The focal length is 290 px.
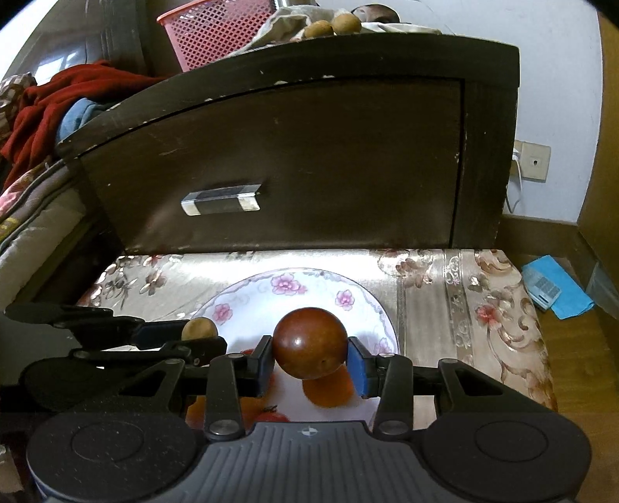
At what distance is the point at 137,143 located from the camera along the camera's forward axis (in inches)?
10.20

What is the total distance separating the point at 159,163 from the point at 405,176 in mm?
248

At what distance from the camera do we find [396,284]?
253 mm

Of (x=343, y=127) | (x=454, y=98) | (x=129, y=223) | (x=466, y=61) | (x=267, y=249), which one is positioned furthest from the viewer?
(x=129, y=223)

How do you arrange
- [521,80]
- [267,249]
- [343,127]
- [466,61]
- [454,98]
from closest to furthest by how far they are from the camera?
[466,61], [454,98], [343,127], [267,249], [521,80]

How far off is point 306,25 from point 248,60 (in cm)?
9.0

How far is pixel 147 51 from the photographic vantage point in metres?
0.42

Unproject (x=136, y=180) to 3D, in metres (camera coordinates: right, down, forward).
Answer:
(-0.206, -0.089, 0.293)

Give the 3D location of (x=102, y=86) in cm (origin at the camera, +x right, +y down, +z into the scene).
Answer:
(-34.8, -28.9, 33.2)

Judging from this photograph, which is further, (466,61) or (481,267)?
(481,267)

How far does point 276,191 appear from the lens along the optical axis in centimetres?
26.7

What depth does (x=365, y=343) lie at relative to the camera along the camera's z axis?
203 millimetres

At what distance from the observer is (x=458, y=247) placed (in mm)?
254

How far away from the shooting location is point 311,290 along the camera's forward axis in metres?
0.25

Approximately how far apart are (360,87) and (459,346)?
21.1 centimetres

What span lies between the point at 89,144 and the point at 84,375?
1.048 ft

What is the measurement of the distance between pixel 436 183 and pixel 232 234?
21.7 cm

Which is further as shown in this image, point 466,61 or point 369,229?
point 369,229

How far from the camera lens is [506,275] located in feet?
0.76

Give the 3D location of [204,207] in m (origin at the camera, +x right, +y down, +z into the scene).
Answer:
(-0.105, -0.045, 0.275)

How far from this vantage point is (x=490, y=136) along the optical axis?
0.18 m

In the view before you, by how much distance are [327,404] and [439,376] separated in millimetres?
114
